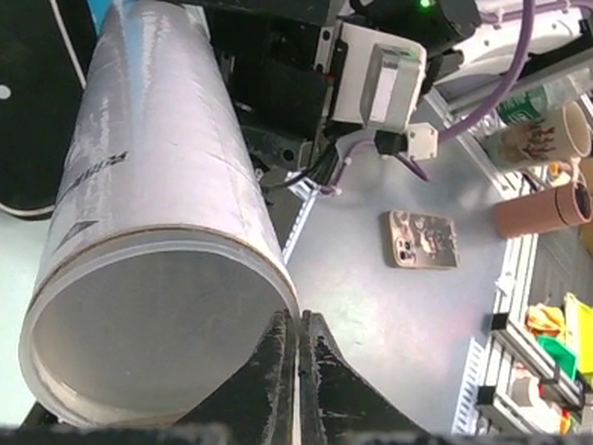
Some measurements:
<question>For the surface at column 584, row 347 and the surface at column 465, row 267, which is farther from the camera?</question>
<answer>surface at column 584, row 347</answer>
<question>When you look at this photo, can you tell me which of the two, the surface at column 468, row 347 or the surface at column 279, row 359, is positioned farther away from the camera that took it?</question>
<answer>surface at column 468, row 347</answer>
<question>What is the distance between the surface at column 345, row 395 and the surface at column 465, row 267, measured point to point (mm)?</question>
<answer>812</answer>
